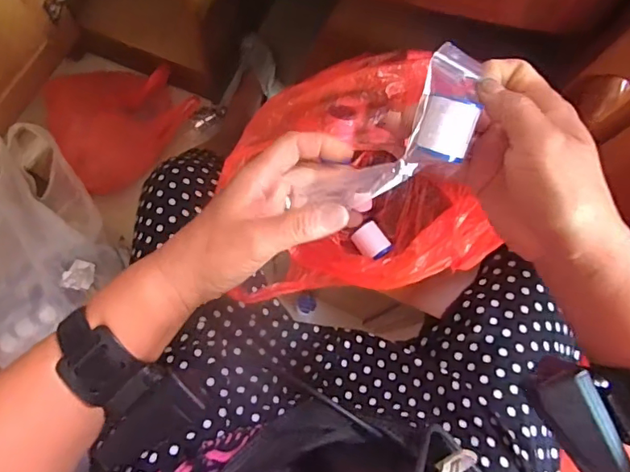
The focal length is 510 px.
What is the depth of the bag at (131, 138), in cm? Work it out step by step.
Endpoints: (44, 106), (199, 106)
True span ≈ 30.0 cm
Apparent span = 199 − 44 = 155 px
Depth = focal length × true span ÷ apparent span = 510 × 30.0 ÷ 155 = 98.7 cm
